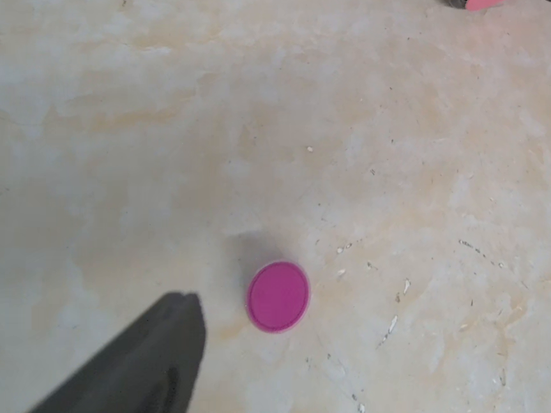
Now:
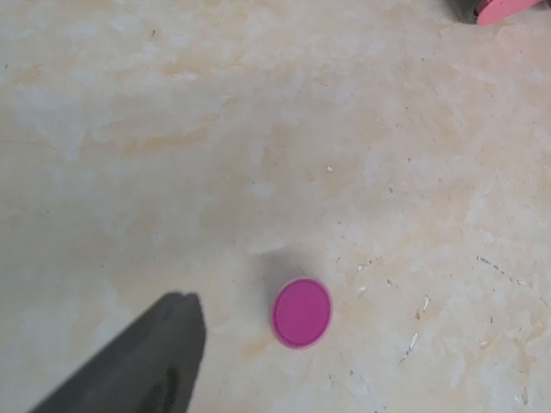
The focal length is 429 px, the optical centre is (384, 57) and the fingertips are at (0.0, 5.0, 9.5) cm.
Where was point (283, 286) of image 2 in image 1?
[260, 269]
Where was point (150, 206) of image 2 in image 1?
[119, 185]
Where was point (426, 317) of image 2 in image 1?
[406, 300]
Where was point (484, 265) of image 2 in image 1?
[466, 249]
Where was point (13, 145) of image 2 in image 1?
out of view
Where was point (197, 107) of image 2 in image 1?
[171, 83]
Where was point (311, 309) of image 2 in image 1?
[289, 293]
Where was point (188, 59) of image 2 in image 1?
[161, 31]
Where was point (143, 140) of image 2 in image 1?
[113, 115]
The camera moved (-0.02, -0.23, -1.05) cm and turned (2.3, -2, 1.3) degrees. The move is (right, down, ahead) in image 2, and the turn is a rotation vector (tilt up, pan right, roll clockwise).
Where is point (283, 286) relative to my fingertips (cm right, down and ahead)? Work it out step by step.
In image 1: (260, 269)
Lens distortion: small
Without the rotation = (260, 269) rotated by (-2.3, 2, -1.3) degrees = (279, 291)
Disparity in y = 291 − 286 = 5 px, too small to triangulate
Depth ≈ 25.5 cm
Right of the camera ≈ -6.0 cm
Down from the camera ≈ 12.8 cm
From the fingertips = (right, down, depth) − fingertips = (-6.0, 12.8, 25.5) − (0.0, 5.0, 9.5) = (-6.0, 7.8, 16.0) cm
Is that point where the fingertips would close? no
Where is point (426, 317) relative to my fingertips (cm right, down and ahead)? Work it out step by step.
In image 1: (406, 300)
Lens distortion: small
Without the rotation = (406, 300) rotated by (-2.3, 2, -1.3) degrees = (428, 323)
Disparity in y = 323 − 317 = 6 px, too small to triangulate
Depth ≈ 26.7 cm
Right of the camera ≈ 2.5 cm
Down from the camera ≈ 15.1 cm
From the fingertips = (right, down, depth) − fingertips = (2.5, 15.1, 26.7) − (0.0, 5.0, 9.5) = (2.5, 10.1, 17.2) cm
Is that point where the fingertips would close? no
